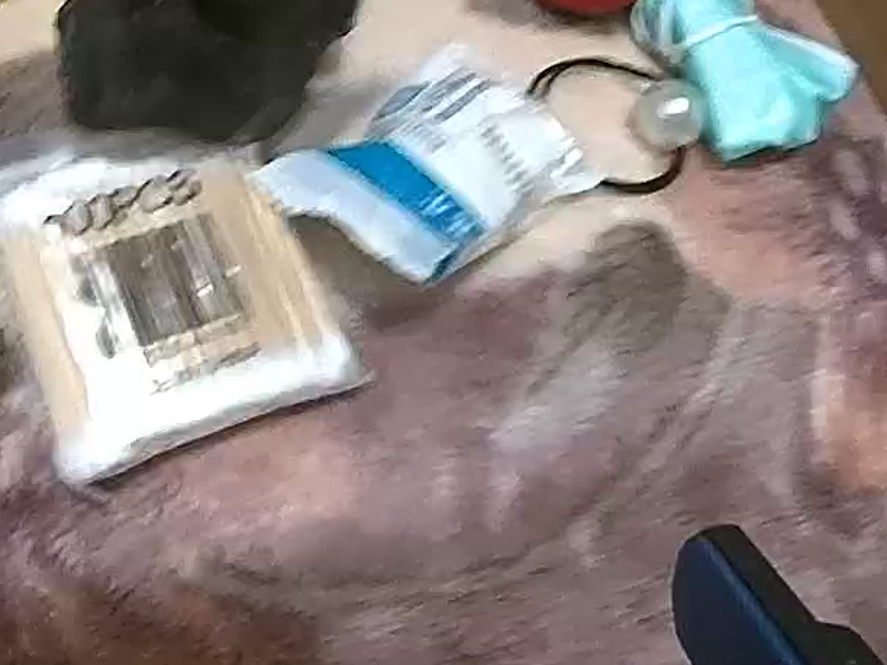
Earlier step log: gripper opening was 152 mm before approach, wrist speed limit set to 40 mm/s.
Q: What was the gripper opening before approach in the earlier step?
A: The gripper opening was 152 mm.
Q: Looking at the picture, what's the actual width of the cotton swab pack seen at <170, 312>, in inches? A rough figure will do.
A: Approximately 3 in
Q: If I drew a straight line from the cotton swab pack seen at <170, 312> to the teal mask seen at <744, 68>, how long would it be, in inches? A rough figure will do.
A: Approximately 8 in
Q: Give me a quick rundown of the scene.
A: A few small items are lying on a fuzzy, mottled pinkish-brown blanket, including a clear-wrapped pack, a soft packet, a dark cord loop with a bead and a folded bundle. A dark, soft-looking item sits at the top left, and part of the gripper shows at the bottom right. The picture is somewhat blurry.
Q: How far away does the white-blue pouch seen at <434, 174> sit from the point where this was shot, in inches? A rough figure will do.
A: Approximately 8 in
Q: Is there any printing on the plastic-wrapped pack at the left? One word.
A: Yes
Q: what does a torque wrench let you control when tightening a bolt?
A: The tightening torque applied
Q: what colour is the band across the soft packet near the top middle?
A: The band is blue.
